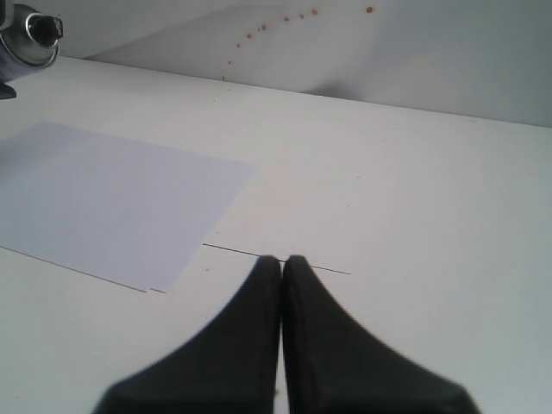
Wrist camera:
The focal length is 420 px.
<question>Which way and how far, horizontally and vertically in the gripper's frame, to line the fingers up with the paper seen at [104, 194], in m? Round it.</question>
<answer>Shift 0.18 m to the left and 0.09 m down.</answer>
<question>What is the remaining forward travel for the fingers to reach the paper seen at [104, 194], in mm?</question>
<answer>The paper seen at [104, 194] is 318 mm ahead.</answer>
